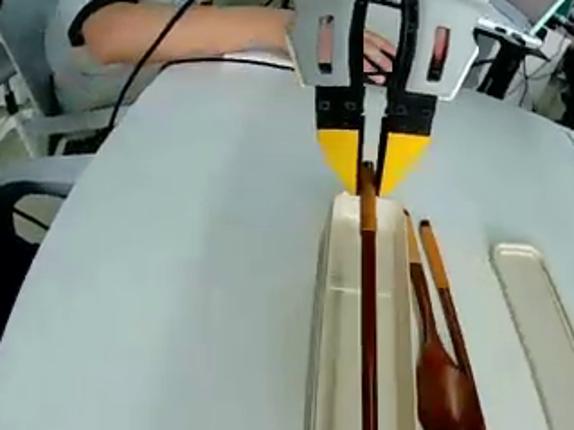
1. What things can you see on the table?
Brown wooden utensils, a cream case and its likely lid
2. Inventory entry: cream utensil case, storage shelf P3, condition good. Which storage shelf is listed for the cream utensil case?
The cream utensil case is listed on shelf P3.
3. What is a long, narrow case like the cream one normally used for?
Storing and carrying eating utensils
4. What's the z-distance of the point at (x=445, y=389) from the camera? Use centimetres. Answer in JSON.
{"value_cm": 17.4}
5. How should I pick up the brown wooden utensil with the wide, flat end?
Hold it by its slim handle and lift it gently so it doesn't knock the case beside it.
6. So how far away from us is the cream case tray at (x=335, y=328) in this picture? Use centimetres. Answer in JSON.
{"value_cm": 20.8}
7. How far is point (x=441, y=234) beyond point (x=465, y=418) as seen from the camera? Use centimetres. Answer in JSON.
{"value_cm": 11.6}
